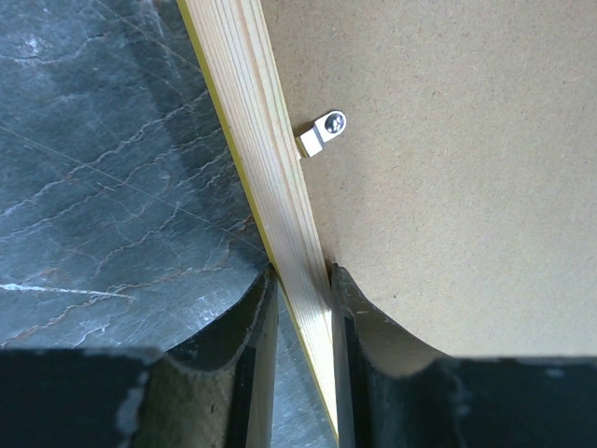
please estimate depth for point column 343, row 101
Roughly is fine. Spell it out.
Twelve centimetres.

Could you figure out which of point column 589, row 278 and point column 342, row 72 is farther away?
Point column 589, row 278.

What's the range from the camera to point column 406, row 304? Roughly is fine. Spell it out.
Nineteen centimetres.

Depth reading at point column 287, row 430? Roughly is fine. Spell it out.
Twenty-two centimetres.

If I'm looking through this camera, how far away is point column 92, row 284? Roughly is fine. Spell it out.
Thirteen centimetres.

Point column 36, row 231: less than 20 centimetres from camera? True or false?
True.

